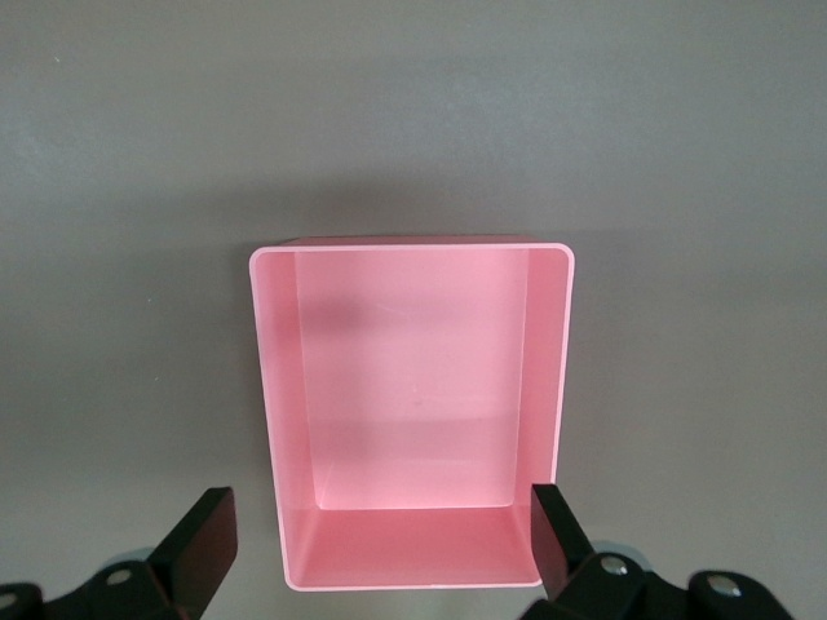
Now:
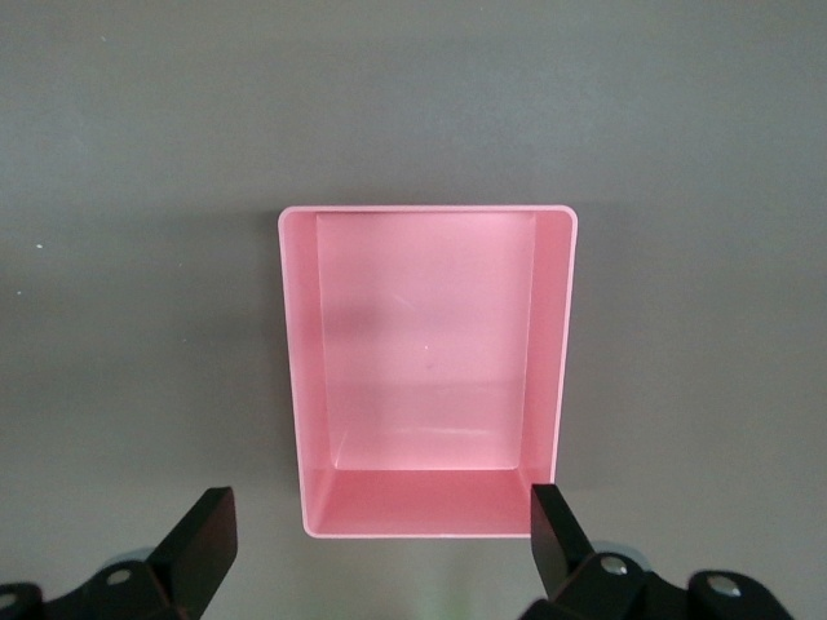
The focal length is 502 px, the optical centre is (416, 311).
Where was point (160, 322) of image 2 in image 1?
[130, 360]
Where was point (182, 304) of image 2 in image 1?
[153, 341]
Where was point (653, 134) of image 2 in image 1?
[652, 158]
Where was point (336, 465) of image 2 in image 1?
[320, 505]
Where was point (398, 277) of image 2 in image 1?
[383, 310]
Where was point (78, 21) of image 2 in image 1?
[27, 40]
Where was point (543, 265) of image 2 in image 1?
[537, 299]
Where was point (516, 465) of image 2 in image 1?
[510, 502]
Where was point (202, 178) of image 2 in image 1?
[170, 209]
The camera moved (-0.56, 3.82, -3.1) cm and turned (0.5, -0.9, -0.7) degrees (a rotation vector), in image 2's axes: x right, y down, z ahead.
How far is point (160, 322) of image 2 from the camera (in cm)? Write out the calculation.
Match in image 1: (130, 360)
Lens distortion: small
With the camera's turn undone = (130, 360) rotated by (-0.5, 0.9, 0.7) degrees = (140, 361)
Parallax in y = 361 - 322 = 39 px
Pixels from centre = 361 - 311 = 50 px
Depth = (focal length · move down - pixels from centre · move ahead) / parallax = (502 · 3.82 - 50 · (-3.1)) / 39 = (1917.64 - (-155)) / 39 = 2072.64 / 39 = 53.1 cm
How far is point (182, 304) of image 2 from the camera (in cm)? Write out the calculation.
Match in image 1: (153, 341)
Lens distortion: small
With the camera's turn undone = (153, 341) rotated by (-0.5, 0.9, 0.7) degrees = (162, 342)
Parallax in y = 342 - 304 = 38 px
Pixels from centre = 342 - 311 = 31 px
Depth = (focal length · move down - pixels from centre · move ahead) / parallax = (502 · 3.82 - 31 · (-3.1)) / 38 = (1917.64 - (-96.1)) / 38 = 2013.74 / 38 = 53.0 cm
